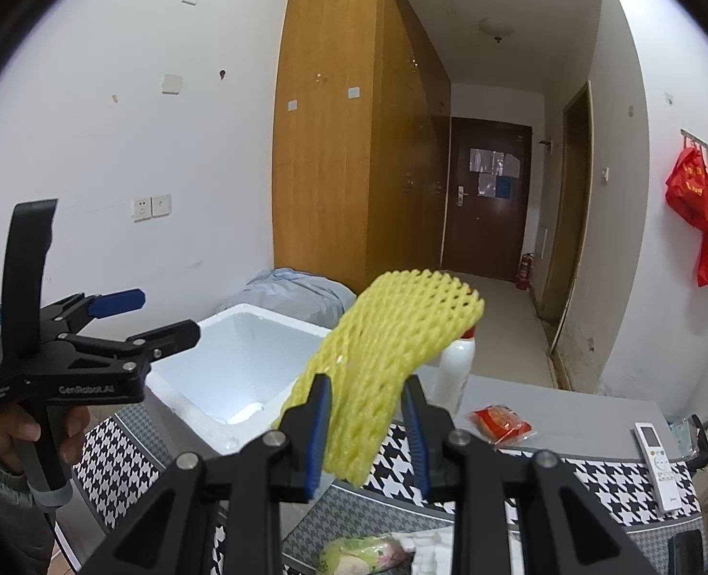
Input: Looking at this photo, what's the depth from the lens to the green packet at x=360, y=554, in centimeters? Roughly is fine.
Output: 17 cm
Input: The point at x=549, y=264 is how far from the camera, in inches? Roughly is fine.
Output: 92 in
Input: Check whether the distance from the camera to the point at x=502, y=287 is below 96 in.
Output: No
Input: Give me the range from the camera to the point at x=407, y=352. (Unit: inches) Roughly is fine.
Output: 5 in
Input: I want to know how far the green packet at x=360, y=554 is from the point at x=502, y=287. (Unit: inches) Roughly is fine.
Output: 139 in
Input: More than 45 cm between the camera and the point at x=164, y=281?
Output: Yes
